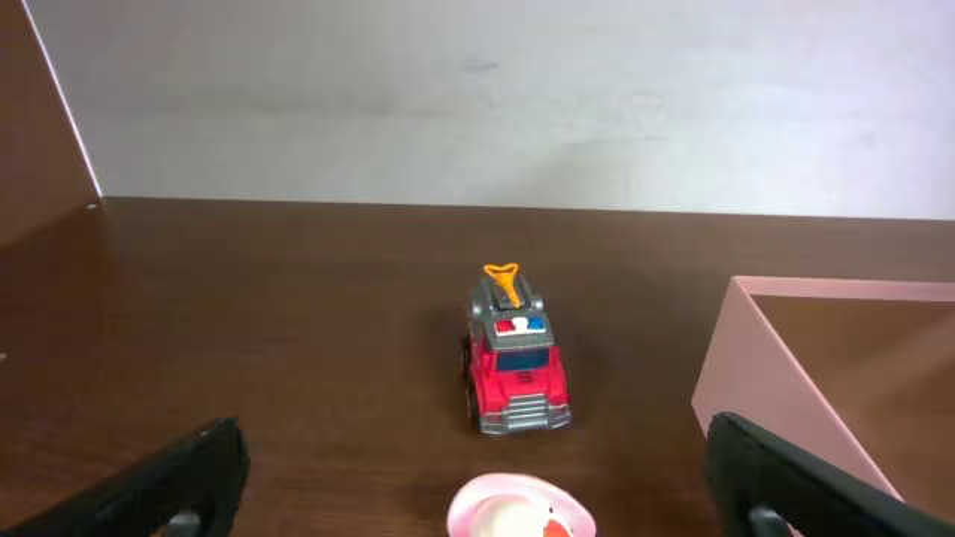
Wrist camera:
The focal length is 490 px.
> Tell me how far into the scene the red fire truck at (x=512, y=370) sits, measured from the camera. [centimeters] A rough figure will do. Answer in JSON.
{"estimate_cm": 30}
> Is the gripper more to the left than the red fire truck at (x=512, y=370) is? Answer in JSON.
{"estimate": true}
